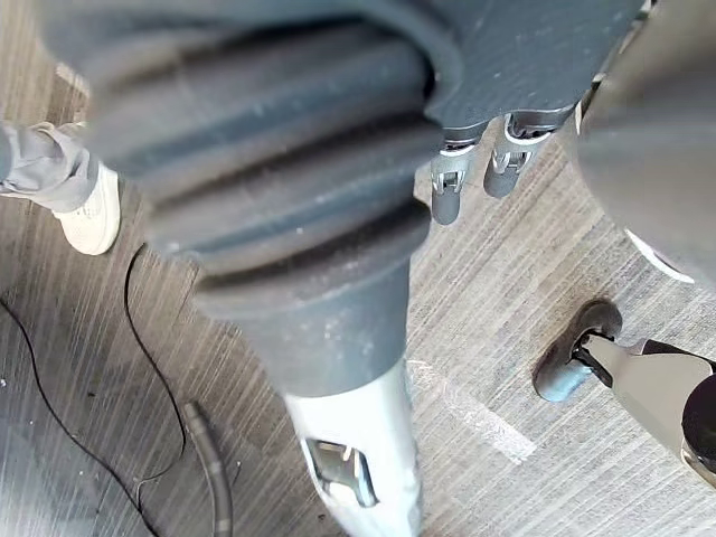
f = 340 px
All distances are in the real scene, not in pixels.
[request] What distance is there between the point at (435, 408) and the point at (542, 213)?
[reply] 16.0 in
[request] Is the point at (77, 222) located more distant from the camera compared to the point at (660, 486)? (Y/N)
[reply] Y
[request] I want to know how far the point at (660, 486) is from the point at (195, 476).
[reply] 40.7 in
